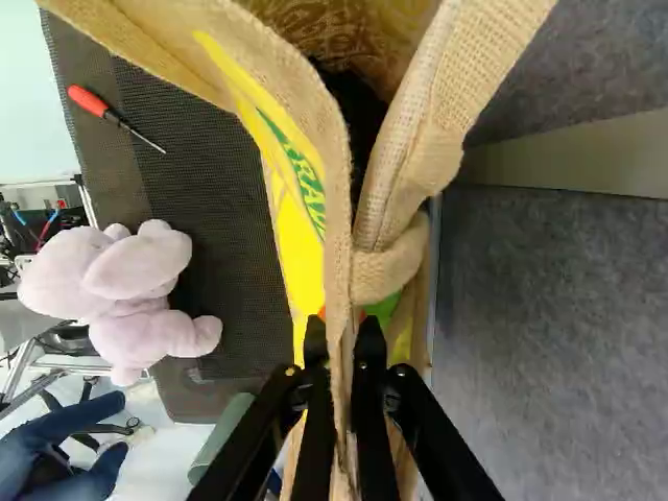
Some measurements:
Question: Is the spot at pixel 281,292 nearer the camera than the spot at pixel 545,481, or is it the reverse?
Answer: the spot at pixel 545,481

Question: What depth would a depth sensor at the camera report for the spot at pixel 183,447? Report lengths in m.
Answer: 1.527 meters

Question: So how far is the spot at pixel 281,292 from the spot at pixel 165,223? Report lengths in m.
Answer: 0.238 meters

Question: Say the depth of the spot at pixel 220,278. Report lengths in m.
Answer: 0.484 meters

